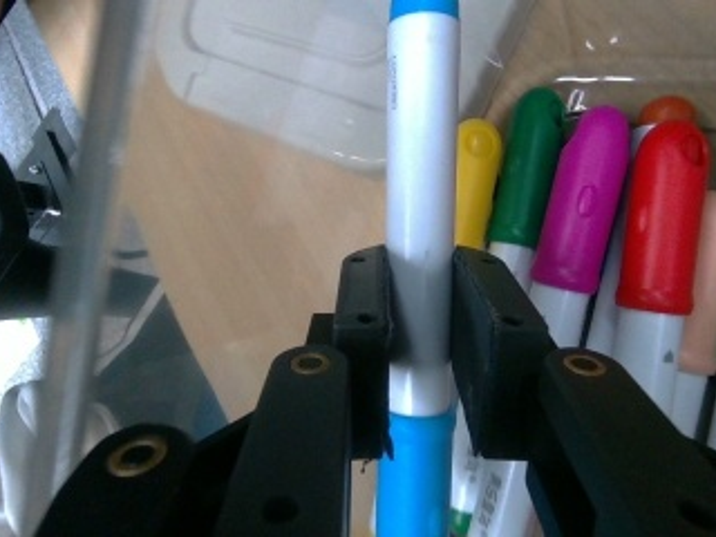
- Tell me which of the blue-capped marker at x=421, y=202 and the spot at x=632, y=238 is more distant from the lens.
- the spot at x=632, y=238
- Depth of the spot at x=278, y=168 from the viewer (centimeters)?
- 21.2 cm
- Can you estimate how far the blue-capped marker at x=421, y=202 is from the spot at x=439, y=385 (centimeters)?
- 3.8 cm
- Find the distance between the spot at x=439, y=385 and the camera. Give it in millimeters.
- 101 mm
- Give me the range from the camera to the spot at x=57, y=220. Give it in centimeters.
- 131.7 cm
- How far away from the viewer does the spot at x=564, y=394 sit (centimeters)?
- 6.4 cm
